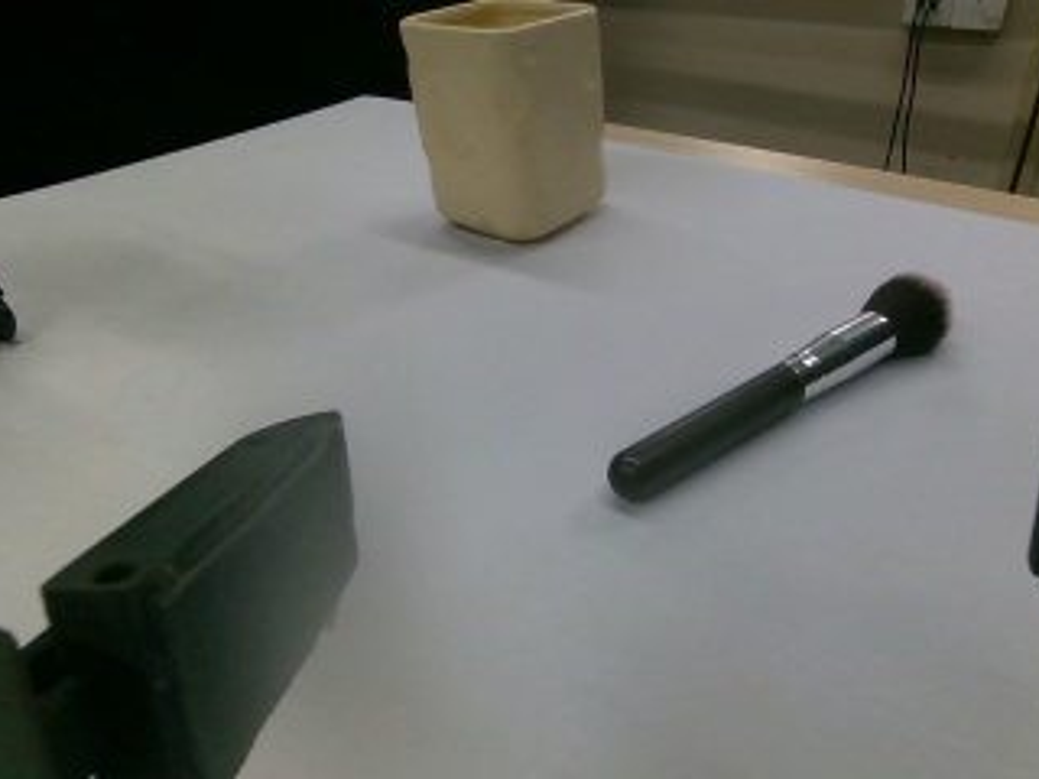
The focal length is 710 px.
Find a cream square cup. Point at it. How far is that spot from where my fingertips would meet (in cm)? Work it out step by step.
Where the fingertips would meet: pixel (681, 429), depth ≈ 11.2 cm
Cream square cup: pixel (504, 56), depth ≈ 32.5 cm
Ahead = object depth − fingertip depth = 32.5 − 11.2 = 21.3 cm
Right of the fingertips ≈ -6.4 cm
Down from the fingertips ≈ -16.0 cm
Distance = √(ahead² + right² + down²) = √(21.3² + (-6.4)² + (-16.0)²) = 27.4 cm
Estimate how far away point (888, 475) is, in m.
0.233
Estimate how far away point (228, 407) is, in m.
0.275
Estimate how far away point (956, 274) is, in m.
0.343
